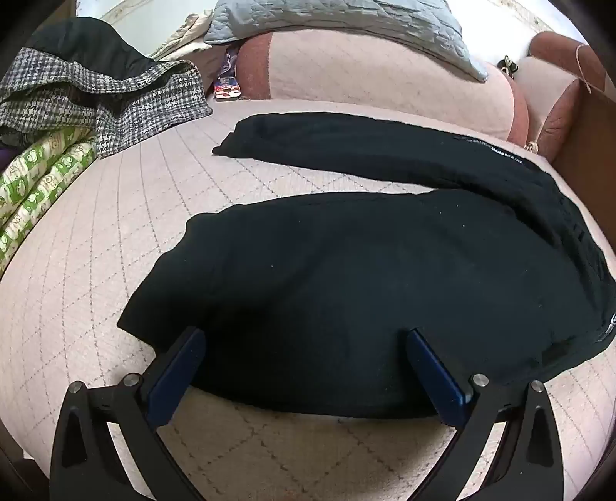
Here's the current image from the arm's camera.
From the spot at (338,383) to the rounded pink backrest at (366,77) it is fifty-five centimetres.
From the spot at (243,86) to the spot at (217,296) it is fifty-four centimetres.
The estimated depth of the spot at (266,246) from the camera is thirteen centimetres.
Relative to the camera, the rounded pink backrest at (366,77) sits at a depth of thirty-nine centimetres.
